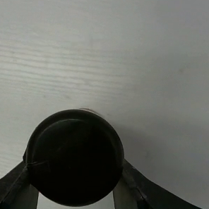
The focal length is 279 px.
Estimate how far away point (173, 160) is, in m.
0.210
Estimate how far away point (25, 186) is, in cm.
11.5
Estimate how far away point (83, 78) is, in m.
0.212
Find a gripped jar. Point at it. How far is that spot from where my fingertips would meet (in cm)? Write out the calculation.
Where the fingertips would meet: pixel (75, 163), depth ≈ 14.9 cm
Gripped jar: pixel (74, 154), depth ≈ 11.3 cm
Ahead = object depth - fingertip depth = 11.3 - 14.9 = -3.6 cm
Right of the fingertips ≈ 0.0 cm
Down from the fingertips ≈ -0.9 cm
Straight-line distance = √(ahead² + right² + down²) = √((-3.6)² + 0.0² + (-0.9)²) = 3.7 cm
